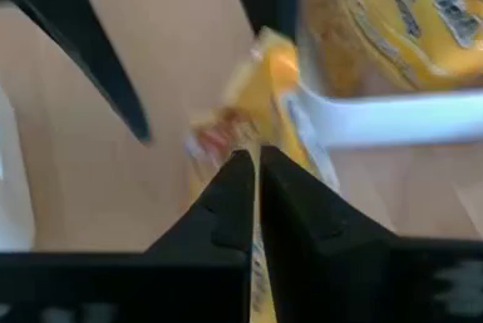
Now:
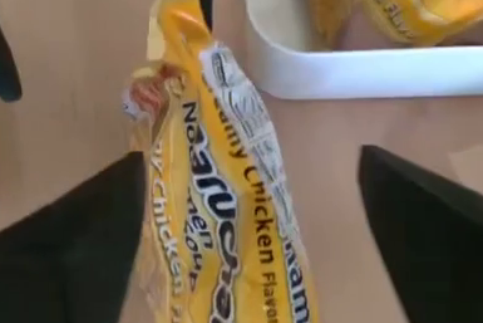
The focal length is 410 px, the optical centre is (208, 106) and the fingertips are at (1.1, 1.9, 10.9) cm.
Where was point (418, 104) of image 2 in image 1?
[426, 149]
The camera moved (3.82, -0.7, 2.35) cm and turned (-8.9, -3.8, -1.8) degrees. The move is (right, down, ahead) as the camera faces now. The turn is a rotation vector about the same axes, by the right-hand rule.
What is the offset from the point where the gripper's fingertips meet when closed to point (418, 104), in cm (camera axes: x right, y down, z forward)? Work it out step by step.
In image 1: (426, 149)
Lens distortion: small
Corrected for the turn = (426, 149) rotated by (8.9, 3.8, 1.8) degrees = (460, 93)
Parallax in x = 460 − 418 = 42 px
Pixels from centre = 460 − 208 = 252 px
Depth = (focal length × move right − pixels from centre × move ahead) / parallax = (410 × 3.82 − 252 × 2.35) / 42 = (1566.2 − 592.2) / 42 = 974 / 42 = 23.2 cm
Right of the camera = (x − centre x) × depth / focal length = (418 − 208) × 23.2 / 410 = 11.9 cm
Down from the camera = (y − centre y) × depth / focal length = (104 − 106) × 23.2 / 410 = -0.1 cm
From the fingertips = (right, down, depth) − fingertips = (11.9, -0.1, 23.2) − (1.1, 1.9, 10.9) = (10.8, -2.0, 12.3) cm
Would the fingertips close on that exact spot? no
